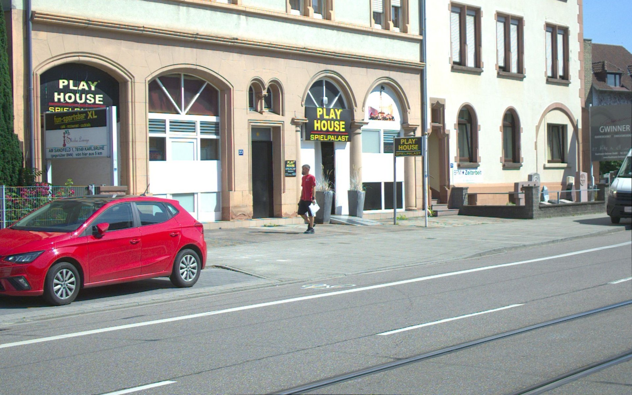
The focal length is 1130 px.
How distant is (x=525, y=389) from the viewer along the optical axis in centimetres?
830

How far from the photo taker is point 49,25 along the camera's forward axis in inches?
962

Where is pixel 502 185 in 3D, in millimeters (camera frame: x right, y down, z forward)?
(6708, -293, 40058)

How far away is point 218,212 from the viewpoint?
29196 millimetres

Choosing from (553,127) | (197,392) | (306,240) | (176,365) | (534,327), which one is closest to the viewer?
(197,392)

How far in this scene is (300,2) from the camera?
1263 inches

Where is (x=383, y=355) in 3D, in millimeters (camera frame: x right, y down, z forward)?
(631, 1449, 10143)

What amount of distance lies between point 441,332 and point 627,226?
24.5 metres

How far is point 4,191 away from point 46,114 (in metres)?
2.22

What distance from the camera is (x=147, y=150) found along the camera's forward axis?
26.8m

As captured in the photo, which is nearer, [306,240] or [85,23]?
[85,23]

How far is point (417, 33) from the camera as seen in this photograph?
117ft

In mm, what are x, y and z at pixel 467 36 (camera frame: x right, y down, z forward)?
(5247, -5341, 38630)

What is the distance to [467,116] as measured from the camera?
3818 centimetres

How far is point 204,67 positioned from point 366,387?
20.4m

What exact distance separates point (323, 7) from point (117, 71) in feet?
28.4

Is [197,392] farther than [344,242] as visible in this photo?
No

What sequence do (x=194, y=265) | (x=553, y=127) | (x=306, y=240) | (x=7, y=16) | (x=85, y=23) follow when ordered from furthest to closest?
(x=553, y=127) → (x=306, y=240) → (x=85, y=23) → (x=7, y=16) → (x=194, y=265)

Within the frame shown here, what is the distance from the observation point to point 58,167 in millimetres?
24089

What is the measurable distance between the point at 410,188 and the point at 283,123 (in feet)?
21.7

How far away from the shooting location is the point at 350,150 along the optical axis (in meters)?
33.3

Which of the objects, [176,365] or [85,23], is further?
[85,23]

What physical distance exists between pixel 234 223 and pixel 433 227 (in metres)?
5.79
